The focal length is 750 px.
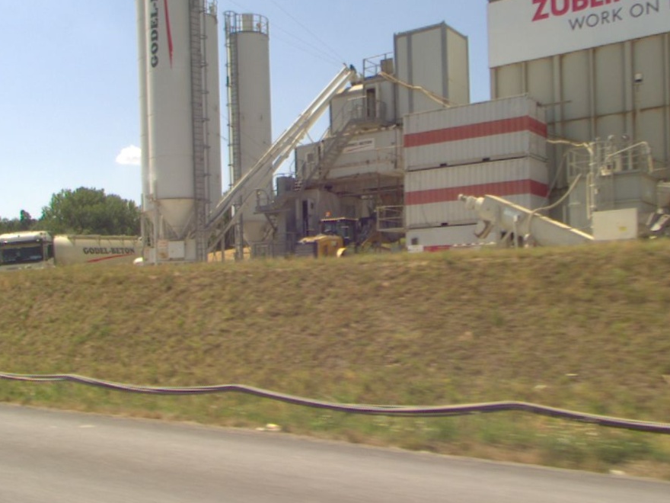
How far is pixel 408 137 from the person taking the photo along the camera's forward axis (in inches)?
1407

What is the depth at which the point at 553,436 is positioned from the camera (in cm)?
905

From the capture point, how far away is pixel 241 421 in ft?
31.2

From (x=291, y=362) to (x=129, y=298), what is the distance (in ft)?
19.4

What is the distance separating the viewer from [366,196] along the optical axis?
42.9m

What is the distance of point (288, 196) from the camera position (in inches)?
1550

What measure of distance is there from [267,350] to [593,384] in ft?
19.1

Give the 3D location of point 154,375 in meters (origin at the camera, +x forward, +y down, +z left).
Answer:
(13.90, 2.24, 3.40)

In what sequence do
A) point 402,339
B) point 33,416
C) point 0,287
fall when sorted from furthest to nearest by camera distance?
point 0,287
point 402,339
point 33,416

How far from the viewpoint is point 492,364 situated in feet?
37.6

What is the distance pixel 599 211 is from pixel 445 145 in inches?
313

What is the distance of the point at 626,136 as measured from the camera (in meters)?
31.5

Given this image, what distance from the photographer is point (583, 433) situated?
928 centimetres

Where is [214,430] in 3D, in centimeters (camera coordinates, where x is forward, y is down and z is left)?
(885, 207, 145)

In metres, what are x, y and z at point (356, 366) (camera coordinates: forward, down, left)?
(12.37, 1.84, -0.35)

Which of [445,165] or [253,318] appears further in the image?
[445,165]

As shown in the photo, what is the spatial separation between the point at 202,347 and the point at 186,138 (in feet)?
75.4

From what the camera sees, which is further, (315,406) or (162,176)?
(162,176)

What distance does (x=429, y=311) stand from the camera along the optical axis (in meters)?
13.2

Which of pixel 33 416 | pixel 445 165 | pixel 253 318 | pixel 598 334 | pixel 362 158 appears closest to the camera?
pixel 33 416

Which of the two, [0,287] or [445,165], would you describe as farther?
[445,165]

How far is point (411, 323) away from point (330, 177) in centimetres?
2875

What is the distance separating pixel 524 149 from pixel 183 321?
21162 millimetres
